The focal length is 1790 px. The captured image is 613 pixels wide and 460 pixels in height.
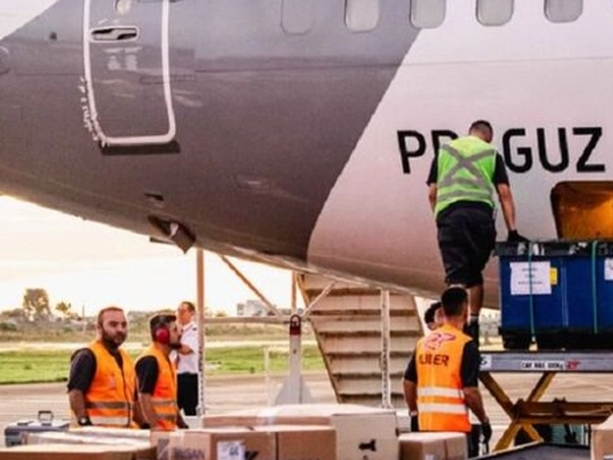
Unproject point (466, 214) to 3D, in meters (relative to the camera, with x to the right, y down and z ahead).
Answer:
(1.03, -0.10, 11.52)

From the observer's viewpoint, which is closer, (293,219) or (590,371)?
(590,371)

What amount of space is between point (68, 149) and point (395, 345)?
25.0ft

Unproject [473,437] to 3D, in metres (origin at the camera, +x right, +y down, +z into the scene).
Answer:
(0.97, 1.20, 10.41)

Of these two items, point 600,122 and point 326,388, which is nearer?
point 600,122

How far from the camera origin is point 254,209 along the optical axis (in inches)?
508

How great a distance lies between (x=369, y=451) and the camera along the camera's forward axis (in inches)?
241

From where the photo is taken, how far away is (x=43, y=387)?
40421 millimetres

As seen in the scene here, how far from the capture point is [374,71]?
1214 centimetres

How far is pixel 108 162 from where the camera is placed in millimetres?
13090

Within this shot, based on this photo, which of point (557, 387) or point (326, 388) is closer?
point (557, 387)

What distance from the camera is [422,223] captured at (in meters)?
12.4

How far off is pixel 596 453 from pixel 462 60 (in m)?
4.58

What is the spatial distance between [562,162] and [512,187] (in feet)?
1.32

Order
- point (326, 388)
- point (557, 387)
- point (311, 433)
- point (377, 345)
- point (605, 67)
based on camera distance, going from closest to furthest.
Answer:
point (311, 433), point (605, 67), point (377, 345), point (557, 387), point (326, 388)

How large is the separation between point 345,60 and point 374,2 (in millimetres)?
448

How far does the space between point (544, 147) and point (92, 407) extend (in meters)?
3.46

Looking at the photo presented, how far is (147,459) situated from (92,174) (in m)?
7.68

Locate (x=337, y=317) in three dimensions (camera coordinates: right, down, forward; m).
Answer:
(0.34, 0.97, 19.95)

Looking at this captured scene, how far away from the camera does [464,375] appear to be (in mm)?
9562

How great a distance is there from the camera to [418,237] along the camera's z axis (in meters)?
12.6

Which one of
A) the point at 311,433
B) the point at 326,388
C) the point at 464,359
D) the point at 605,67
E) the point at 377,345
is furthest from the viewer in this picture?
the point at 326,388

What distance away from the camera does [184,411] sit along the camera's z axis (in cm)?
1898
